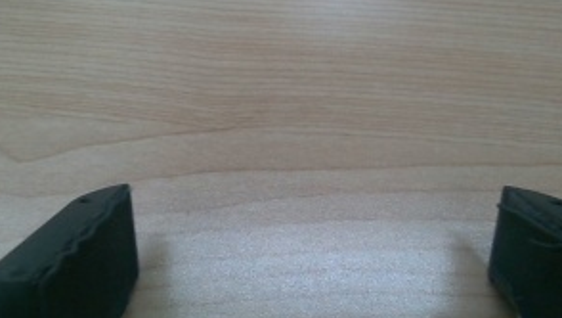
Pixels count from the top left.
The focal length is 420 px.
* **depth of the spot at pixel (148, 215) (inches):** 4.2
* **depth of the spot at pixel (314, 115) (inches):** 4.8
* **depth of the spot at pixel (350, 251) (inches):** 4.0
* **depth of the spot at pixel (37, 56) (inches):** 5.3
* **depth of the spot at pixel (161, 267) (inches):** 3.9
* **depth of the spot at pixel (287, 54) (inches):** 5.3
